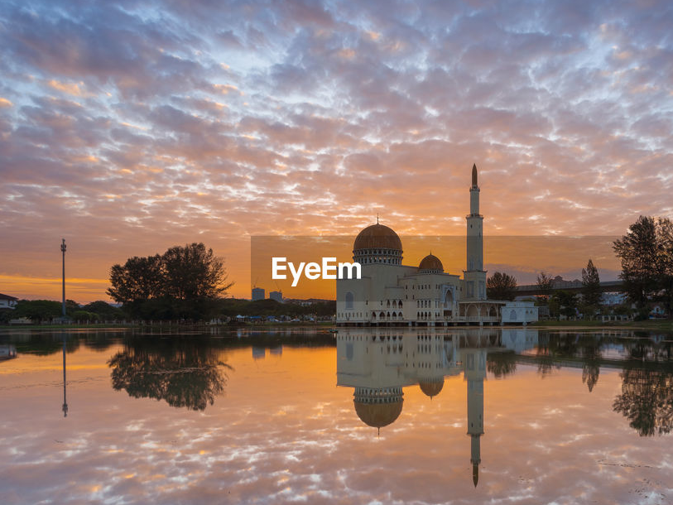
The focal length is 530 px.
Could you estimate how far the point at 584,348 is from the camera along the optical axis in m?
24.0

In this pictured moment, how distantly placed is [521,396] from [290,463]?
20.5 feet

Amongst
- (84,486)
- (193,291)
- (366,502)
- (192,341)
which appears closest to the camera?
(366,502)

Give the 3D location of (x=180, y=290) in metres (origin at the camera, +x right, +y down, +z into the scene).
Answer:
(-20.44, 5.14, 74.55)

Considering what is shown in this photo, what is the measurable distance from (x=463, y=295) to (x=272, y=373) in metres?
60.8

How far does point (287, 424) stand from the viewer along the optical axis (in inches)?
349

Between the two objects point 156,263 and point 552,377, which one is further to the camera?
point 156,263

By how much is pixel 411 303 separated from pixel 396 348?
1756 inches

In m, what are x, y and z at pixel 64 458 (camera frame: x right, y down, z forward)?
(-3.42, 2.63, 7.26)

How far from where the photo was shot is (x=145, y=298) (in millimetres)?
77009

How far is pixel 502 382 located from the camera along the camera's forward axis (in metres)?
13.0

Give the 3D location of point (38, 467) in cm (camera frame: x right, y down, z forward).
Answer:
(-354, 260, 692)

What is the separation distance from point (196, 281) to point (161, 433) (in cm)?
6764

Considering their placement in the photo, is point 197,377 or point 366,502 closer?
point 366,502

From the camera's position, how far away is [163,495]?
18.5 feet

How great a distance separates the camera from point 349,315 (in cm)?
7201

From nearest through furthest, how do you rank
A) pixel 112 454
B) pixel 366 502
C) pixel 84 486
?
pixel 366 502
pixel 84 486
pixel 112 454

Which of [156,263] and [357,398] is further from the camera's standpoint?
[156,263]

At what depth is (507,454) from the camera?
6451 mm

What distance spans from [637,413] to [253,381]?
30.9ft

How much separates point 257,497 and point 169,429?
3.71 m

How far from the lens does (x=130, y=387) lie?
1350cm

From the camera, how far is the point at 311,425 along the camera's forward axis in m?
8.71
